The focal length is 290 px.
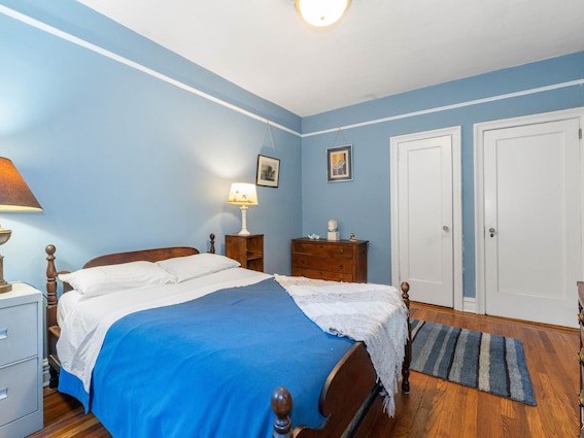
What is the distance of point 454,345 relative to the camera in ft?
8.44

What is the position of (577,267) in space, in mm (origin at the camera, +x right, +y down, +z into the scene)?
(2741, 467, 2928)

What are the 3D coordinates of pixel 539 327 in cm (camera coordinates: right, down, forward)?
(247, 109, 303)

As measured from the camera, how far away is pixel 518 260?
319cm

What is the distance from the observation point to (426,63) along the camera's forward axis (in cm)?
302

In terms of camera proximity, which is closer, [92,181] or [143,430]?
[143,430]

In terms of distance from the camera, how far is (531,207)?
123 inches

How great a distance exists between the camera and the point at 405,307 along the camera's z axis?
5.88 ft

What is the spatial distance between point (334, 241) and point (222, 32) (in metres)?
2.63

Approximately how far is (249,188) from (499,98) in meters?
2.87

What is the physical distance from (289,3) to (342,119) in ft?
7.35

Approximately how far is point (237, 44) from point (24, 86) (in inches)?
64.2

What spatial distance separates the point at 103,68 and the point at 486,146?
12.5ft

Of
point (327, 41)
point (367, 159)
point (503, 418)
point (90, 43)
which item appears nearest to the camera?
point (503, 418)

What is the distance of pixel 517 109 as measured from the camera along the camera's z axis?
3.15m

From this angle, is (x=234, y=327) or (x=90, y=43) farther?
(x=90, y=43)

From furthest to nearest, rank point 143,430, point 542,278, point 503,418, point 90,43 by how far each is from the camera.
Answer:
point 542,278 → point 90,43 → point 503,418 → point 143,430

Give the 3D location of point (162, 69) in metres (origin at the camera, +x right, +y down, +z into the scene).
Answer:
(-1.19, -1.37, 2.57)

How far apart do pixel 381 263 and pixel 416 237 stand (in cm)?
57

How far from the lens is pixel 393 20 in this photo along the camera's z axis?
2.31 m

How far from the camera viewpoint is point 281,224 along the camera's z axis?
13.5ft

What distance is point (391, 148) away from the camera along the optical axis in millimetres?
3838
